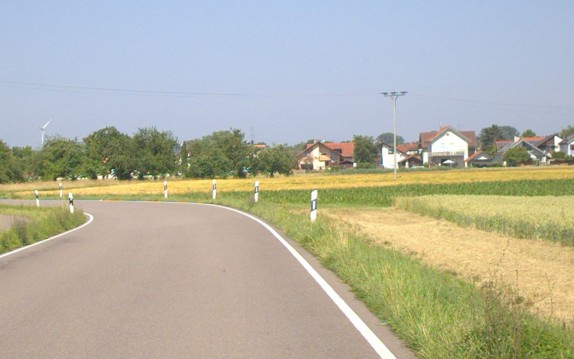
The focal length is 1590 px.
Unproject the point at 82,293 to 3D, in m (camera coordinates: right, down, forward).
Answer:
(-2.50, 1.39, 19.46)

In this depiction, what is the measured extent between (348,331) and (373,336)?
1.64ft

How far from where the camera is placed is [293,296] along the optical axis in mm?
18885

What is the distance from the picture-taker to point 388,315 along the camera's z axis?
53.6 ft

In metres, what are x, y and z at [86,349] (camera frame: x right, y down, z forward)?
(-1.70, 1.43, 13.41)

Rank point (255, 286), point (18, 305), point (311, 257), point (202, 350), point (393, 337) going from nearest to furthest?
point (202, 350) < point (393, 337) < point (18, 305) < point (255, 286) < point (311, 257)

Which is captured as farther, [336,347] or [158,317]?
[158,317]

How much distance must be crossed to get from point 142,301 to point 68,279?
456cm

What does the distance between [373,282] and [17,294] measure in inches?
178

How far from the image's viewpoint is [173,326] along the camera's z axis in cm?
1535

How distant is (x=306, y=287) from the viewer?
2015 cm

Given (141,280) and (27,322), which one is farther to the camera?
(141,280)

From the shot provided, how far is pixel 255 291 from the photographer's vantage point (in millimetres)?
19650

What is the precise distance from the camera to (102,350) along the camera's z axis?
1337 cm

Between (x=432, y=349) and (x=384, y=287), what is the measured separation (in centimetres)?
508

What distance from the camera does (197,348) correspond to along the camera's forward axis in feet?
44.1

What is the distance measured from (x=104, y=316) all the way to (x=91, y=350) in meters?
3.10

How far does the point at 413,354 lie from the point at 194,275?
9.51m

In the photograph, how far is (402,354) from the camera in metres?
13.1

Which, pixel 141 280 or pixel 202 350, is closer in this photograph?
pixel 202 350

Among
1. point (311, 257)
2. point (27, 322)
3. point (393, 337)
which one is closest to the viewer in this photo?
point (393, 337)

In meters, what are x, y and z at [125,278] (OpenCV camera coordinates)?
(-2.25, 1.37, 22.06)

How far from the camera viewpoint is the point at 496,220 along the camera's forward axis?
51.9m
